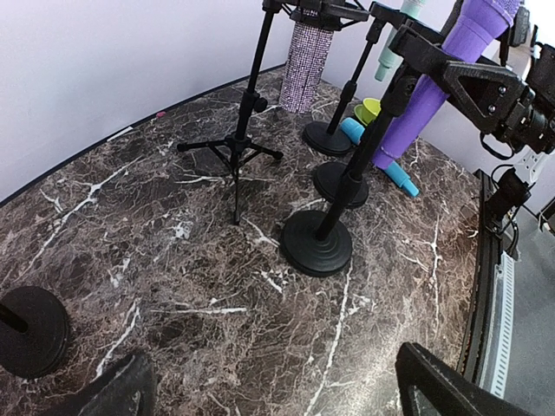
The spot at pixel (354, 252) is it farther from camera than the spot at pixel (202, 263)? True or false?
True.
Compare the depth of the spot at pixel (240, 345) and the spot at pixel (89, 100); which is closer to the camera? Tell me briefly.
The spot at pixel (240, 345) is nearer the lens.
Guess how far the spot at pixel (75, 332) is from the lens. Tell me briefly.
The depth is 274 millimeters.
